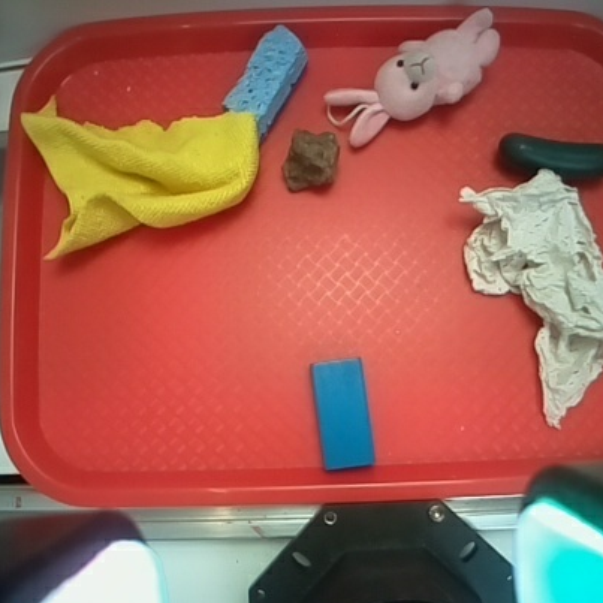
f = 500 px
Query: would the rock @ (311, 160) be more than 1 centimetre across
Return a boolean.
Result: true
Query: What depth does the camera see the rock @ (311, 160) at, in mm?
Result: 279 millimetres or so.
